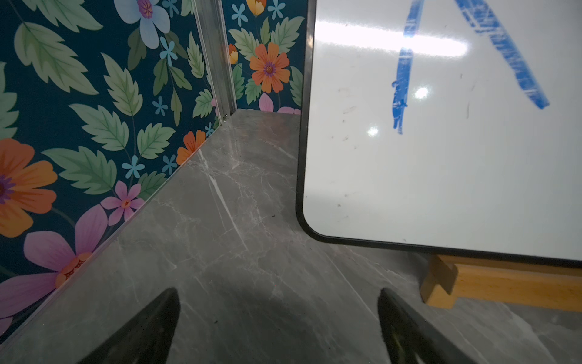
Prompt: Does aligning the hand with the wooden stand @ 503,286 involve moving right? True or false?
Response: True.

Prompt: gripper pushed 0.8 cm where it points... still short of the wooden stand @ 503,286? True or false?
Response: True.

